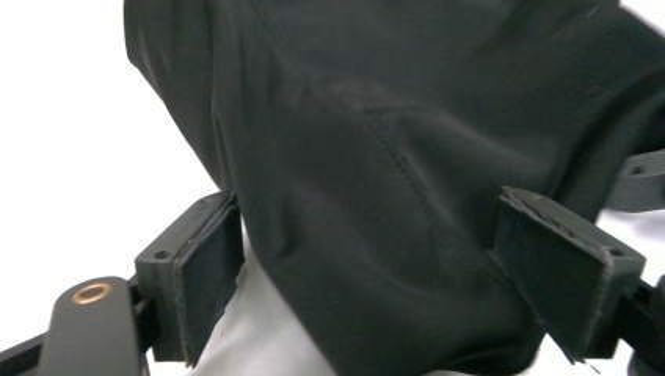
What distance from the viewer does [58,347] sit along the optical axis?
5.0 cm

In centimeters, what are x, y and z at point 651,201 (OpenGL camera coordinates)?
(10.2, -0.4, -10.8)

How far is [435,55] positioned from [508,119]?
0.133 ft

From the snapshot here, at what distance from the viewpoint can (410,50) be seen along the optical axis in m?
0.138

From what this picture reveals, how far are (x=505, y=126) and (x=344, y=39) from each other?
0.229 ft

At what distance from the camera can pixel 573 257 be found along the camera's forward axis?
0.216 ft

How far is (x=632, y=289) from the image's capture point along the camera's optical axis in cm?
6.0

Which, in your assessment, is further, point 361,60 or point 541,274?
point 361,60

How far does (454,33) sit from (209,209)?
119 mm

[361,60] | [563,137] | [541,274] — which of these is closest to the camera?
[541,274]

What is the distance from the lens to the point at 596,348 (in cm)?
6.3

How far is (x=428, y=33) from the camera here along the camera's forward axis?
0.141 m

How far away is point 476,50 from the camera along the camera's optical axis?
136 mm

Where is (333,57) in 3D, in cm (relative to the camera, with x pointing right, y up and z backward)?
(0.0, 5.1, -13.2)

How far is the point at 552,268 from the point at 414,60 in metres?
0.096

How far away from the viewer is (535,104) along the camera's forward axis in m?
0.119
